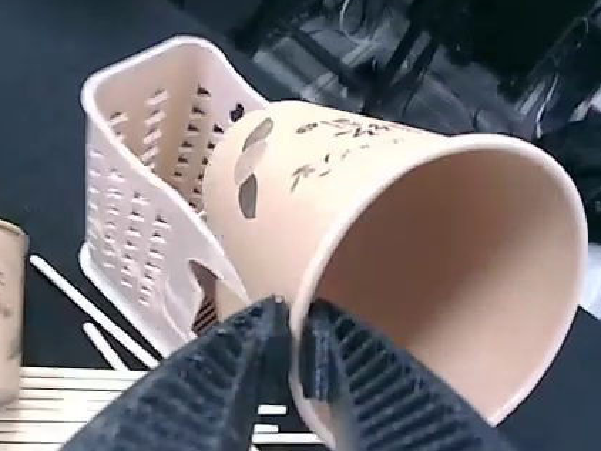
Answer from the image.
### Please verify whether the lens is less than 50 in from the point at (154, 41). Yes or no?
yes

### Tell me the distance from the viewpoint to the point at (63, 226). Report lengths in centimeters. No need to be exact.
41 cm

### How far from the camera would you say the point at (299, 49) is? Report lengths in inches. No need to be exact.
59 in

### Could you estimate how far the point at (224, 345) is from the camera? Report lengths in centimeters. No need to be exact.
11 cm

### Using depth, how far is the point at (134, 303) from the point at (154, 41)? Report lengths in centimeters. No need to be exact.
22 cm

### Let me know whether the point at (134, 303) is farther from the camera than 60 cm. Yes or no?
no

